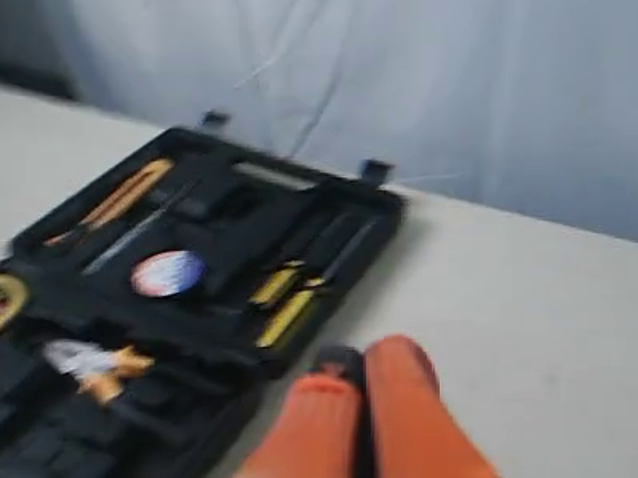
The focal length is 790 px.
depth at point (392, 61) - 30.0 in
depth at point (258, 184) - 29.2 in
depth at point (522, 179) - 30.0 in
